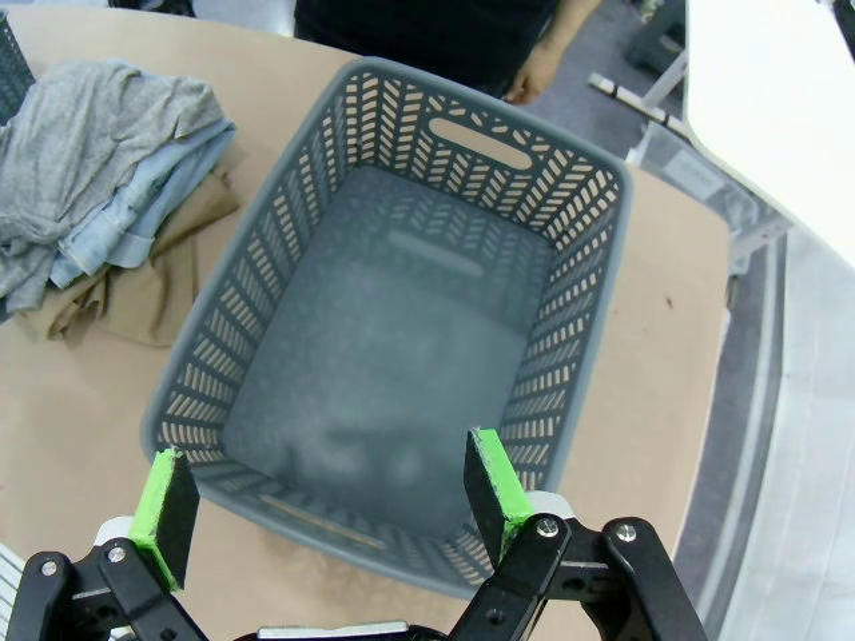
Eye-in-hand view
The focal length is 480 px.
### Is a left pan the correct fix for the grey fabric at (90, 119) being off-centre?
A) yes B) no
A)

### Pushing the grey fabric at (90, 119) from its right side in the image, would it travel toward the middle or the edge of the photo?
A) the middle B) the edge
B)

